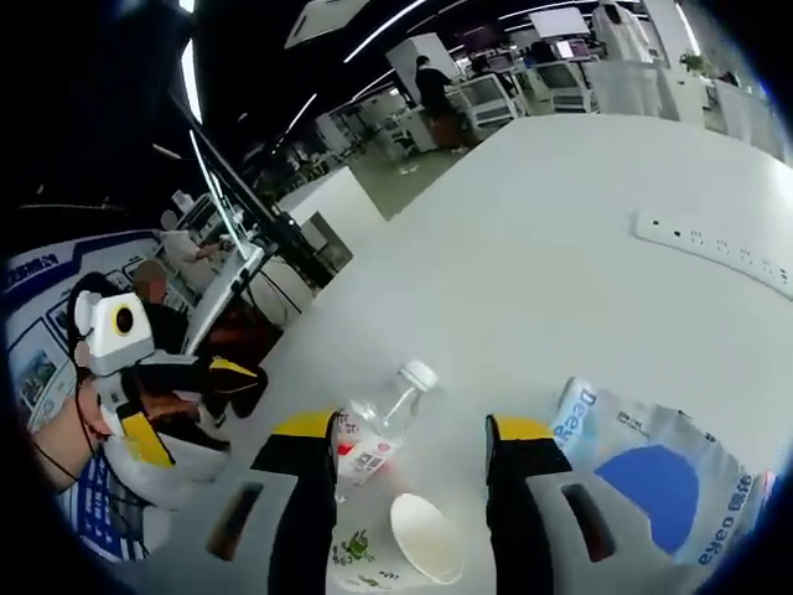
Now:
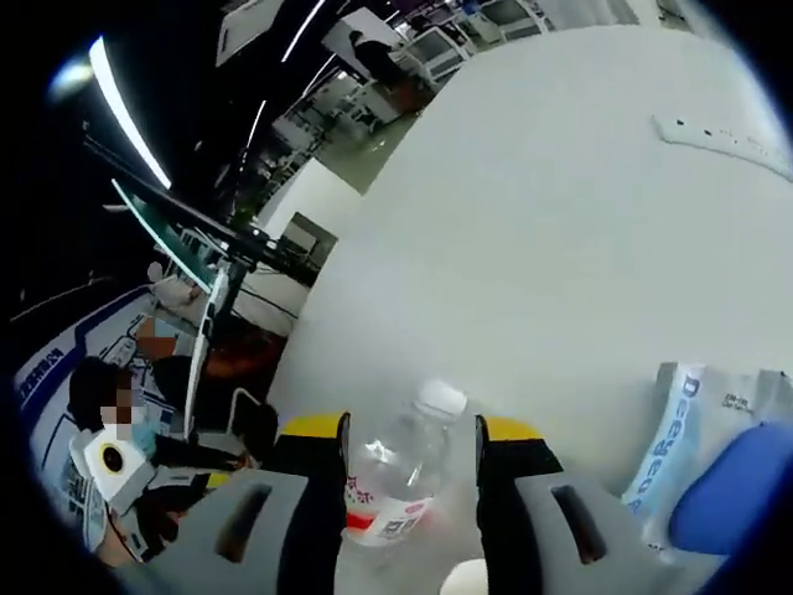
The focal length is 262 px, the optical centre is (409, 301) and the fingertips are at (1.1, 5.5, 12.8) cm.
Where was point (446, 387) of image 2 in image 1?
[423, 365]
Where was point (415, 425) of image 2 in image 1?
[397, 388]
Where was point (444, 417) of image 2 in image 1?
[419, 385]
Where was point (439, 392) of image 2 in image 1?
[419, 367]
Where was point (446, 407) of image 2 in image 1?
[423, 379]
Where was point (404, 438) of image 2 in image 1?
[389, 394]
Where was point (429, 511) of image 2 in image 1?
[391, 460]
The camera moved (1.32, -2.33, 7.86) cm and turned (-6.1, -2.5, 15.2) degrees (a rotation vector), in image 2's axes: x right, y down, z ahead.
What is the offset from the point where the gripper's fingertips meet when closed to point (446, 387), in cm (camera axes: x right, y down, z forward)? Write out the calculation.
Match in image 1: (423, 365)
Lens distortion: small
Without the rotation = (423, 365) rotated by (6.1, 2.5, -15.2) degrees = (446, 329)
Disparity in y = 329 - 387 = -58 px
Pixels from centre = 329 - 301 = 28 px
Depth = (focal length * move down - pixels from centre * move ahead) / disparity = (262 * (-2.33) - 28 * 7.86) / (-58) = (-610.46 - 220.08) / (-58) = -830.54 / (-58) = 14.3 cm
Right of the camera ~ 2.1 cm
Down from the camera ~ 4.9 cm
From the fingertips = (right, down, depth) - fingertips = (2.1, 4.9, 14.3) - (1.1, 5.5, 12.8) = (1.0, -0.6, 1.5) cm
Between the fingers? no
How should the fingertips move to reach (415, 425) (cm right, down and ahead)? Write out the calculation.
Match in image 1: (397, 388)
Lens distortion: too large to triangulate
Depth by eye ~ 13.6 cm
Right of the camera ~ 0.3 cm
Down from the camera ~ 7.0 cm
From the fingertips = (right, down, depth) - fingertips = (0.3, 7.0, 13.6) - (1.1, 5.5, 12.8) = (-0.8, 1.5, 0.8) cm
Between the fingers? maybe
